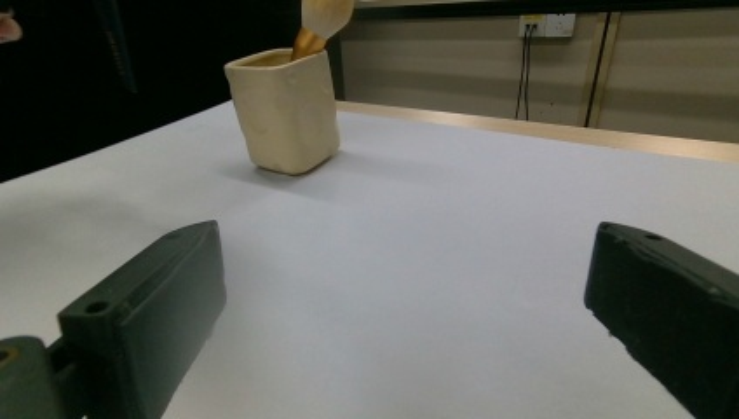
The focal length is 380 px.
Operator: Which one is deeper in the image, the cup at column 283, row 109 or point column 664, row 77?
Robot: point column 664, row 77
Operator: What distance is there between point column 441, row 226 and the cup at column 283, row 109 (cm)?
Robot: 17.7
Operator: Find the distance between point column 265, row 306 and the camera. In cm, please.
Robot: 23.6
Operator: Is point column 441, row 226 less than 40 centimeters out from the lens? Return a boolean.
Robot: true
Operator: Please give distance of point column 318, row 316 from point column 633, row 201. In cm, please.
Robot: 25.0
